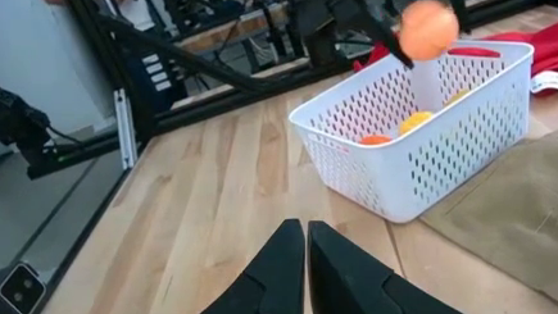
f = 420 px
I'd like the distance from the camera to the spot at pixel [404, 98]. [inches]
19.2 inches
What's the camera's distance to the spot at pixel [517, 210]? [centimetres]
30.7 centimetres
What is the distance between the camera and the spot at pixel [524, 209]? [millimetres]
305 millimetres
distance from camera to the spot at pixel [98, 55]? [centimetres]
73.3 centimetres
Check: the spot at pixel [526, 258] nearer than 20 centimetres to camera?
no
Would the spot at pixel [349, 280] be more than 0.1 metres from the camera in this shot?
no
